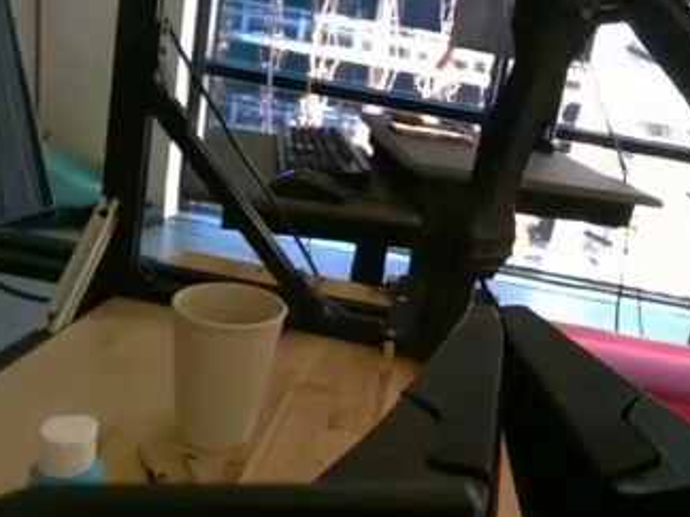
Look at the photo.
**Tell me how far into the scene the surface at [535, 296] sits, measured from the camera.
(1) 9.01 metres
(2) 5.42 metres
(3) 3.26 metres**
(3) 3.26 metres

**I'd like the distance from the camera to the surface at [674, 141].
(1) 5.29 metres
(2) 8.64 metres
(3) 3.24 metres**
(3) 3.24 metres

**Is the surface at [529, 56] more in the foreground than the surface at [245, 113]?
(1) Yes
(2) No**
(1) Yes

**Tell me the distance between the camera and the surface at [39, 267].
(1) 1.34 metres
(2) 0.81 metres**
(2) 0.81 metres

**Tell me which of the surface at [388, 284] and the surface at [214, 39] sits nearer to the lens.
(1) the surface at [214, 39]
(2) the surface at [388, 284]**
(2) the surface at [388, 284]

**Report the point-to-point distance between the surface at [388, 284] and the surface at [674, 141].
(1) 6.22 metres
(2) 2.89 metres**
(2) 2.89 metres

